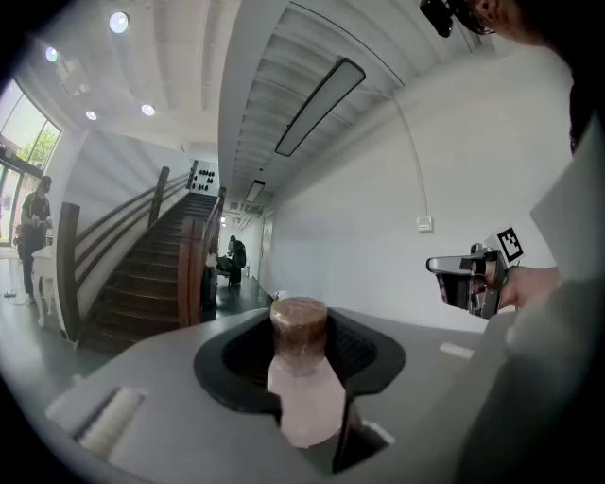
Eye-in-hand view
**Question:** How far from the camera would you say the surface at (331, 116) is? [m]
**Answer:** Somewhere near 1.288 metres.

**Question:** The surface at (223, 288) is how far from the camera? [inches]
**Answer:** Maybe 131.6 inches.

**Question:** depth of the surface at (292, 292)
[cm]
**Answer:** Depth: 219.9 centimetres.

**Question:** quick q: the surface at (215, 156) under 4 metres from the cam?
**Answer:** no

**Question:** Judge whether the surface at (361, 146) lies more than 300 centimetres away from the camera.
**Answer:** no

